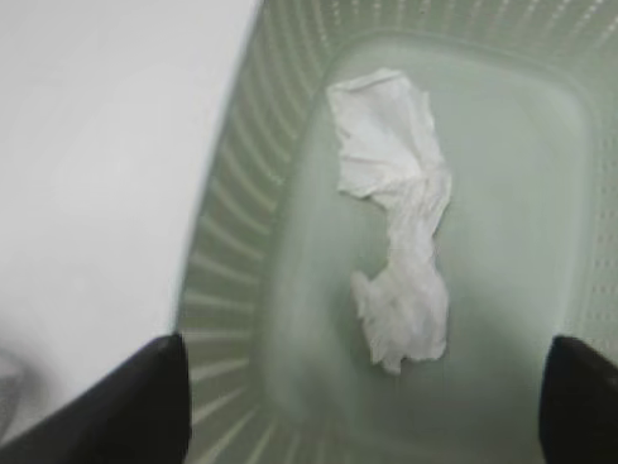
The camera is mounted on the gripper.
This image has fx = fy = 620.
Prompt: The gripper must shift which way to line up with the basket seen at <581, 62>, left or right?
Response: right

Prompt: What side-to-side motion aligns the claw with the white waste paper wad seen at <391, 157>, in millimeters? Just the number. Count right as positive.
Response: 14

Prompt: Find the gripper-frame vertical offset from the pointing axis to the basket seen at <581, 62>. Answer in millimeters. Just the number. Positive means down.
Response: -38

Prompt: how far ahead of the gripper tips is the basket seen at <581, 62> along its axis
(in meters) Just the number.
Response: 0.169

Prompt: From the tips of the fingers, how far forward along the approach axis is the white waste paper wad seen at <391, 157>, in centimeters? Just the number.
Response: 14.9

